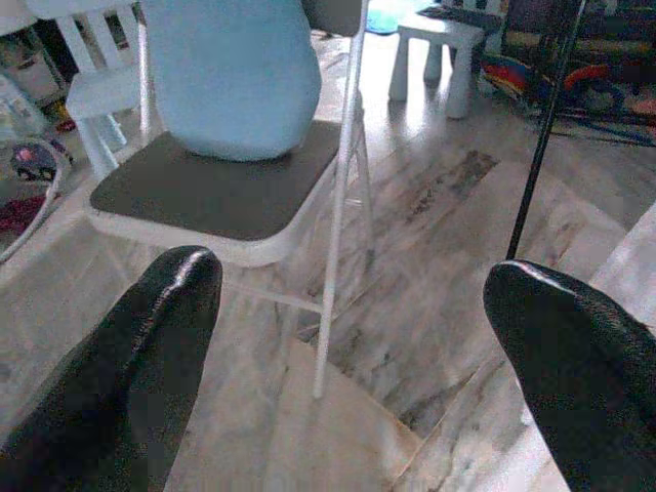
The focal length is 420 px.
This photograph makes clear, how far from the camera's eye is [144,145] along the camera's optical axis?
2.515 ft

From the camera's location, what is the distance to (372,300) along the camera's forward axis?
0.935 m

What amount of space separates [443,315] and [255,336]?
404 mm

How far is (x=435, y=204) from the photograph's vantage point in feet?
3.694

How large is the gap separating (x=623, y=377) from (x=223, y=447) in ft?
2.624

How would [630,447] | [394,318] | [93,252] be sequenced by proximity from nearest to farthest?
[630,447] → [394,318] → [93,252]

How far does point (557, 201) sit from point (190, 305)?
119.3 cm

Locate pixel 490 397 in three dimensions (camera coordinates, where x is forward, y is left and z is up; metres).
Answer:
(0.780, -0.301, -0.283)

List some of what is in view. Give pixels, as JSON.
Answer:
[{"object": "folding chair", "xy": [215, 189]}]

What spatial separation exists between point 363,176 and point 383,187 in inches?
14.79

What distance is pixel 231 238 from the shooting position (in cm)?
54.9

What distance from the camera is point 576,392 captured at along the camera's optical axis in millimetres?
72

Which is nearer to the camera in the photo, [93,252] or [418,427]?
[418,427]

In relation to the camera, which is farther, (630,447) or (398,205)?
(398,205)

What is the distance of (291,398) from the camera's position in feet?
2.622

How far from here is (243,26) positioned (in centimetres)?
58.9

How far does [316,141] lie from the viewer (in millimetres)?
706

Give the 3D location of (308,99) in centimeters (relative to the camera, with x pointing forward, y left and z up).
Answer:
(61.5, 3.2, 21.4)
